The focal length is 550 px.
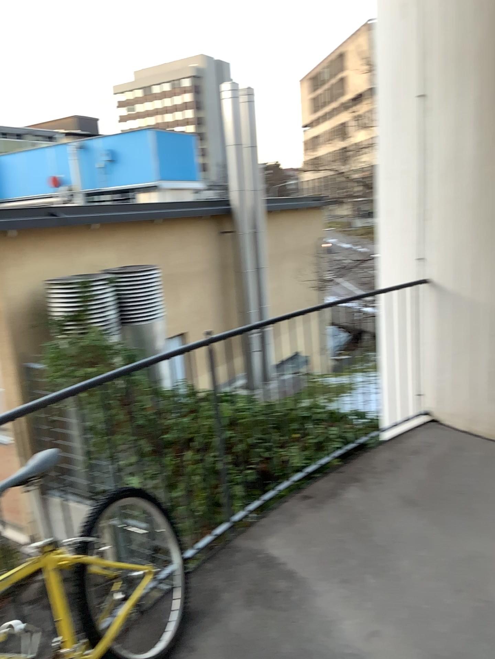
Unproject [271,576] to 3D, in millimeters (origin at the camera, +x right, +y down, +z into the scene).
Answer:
(107, 1118, 2398)

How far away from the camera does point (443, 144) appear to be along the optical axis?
3492 mm

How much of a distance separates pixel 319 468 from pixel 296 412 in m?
0.40

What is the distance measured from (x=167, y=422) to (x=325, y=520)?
39.5 inches

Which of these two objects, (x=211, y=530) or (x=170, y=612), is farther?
(x=211, y=530)

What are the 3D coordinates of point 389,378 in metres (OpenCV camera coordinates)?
(1.13, 0.44, 4.31)

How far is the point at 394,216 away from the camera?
3992 mm

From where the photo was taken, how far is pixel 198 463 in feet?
8.40

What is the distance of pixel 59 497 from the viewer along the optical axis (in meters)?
1.87

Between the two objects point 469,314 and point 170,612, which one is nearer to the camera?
point 170,612

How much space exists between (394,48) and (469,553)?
10.8ft

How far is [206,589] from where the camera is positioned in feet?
7.68

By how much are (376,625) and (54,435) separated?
141 centimetres

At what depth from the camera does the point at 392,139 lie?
3932 millimetres

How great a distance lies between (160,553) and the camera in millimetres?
2191

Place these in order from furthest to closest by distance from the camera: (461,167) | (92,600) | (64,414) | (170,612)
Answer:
(461,167) → (170,612) → (64,414) → (92,600)

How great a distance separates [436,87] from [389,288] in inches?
55.1

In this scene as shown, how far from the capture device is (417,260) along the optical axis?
12.7 feet

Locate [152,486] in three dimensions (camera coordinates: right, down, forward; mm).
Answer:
(-393, 685, 2275)

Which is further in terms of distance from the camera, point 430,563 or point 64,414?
point 430,563

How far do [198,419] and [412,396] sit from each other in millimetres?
2152

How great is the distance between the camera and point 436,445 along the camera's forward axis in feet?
11.5

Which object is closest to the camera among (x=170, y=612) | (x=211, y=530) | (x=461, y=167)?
(x=170, y=612)
